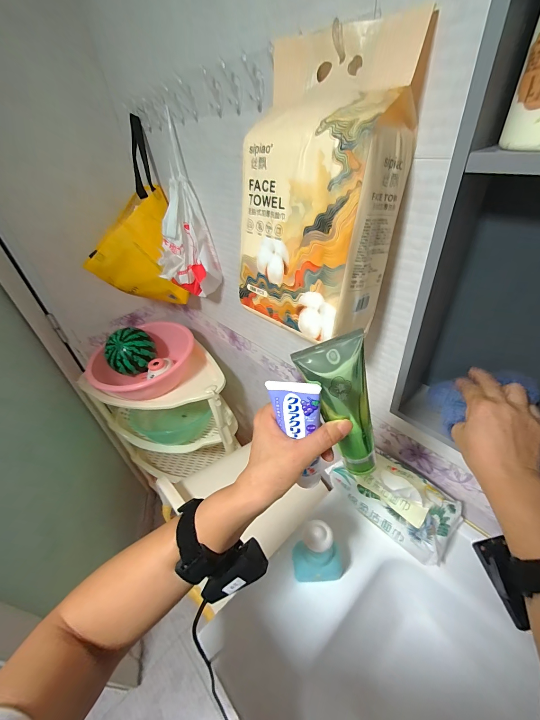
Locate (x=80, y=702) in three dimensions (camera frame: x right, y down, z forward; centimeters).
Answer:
(-15.2, 27.3, 23.7)

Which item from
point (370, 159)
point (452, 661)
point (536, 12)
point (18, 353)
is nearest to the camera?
point (536, 12)

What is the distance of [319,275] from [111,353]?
2.502 ft

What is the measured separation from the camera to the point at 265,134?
379 mm

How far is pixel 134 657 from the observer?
0.997 m

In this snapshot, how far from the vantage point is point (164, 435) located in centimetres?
100.0

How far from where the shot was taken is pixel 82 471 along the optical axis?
105.1cm

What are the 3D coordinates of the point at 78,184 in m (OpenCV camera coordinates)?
(-0.563, -0.514, 0.870)

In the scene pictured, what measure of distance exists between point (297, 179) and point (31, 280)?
2.653 feet

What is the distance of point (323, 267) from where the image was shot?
37.0 centimetres

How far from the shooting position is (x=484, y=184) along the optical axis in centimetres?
28.9

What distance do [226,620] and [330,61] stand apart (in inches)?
32.05

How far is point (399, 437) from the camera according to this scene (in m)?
0.592

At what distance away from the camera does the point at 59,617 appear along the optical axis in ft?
0.858

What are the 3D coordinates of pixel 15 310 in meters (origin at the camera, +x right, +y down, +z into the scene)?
(-0.678, -0.132, 0.790)

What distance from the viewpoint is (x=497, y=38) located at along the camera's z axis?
20.4cm

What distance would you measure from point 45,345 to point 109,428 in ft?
1.233

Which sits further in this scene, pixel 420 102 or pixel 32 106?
pixel 32 106

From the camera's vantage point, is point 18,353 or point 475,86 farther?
point 18,353

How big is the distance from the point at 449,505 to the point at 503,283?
37.1 centimetres

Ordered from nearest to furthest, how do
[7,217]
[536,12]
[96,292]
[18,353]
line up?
[536,12] → [7,217] → [18,353] → [96,292]

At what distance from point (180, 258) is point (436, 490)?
745 millimetres
